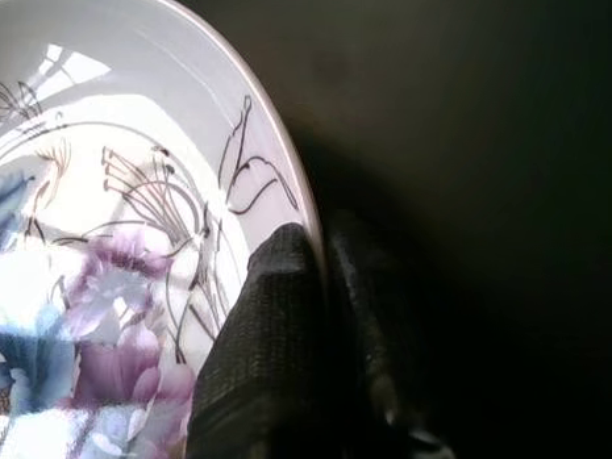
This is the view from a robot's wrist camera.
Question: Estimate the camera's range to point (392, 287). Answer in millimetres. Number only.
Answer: 70

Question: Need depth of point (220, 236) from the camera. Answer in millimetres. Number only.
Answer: 121

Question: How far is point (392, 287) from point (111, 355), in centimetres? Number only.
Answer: 8.4

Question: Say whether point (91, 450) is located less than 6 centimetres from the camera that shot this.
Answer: no

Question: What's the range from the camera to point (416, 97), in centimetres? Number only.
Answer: 12.3

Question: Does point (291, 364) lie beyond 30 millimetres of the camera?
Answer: yes

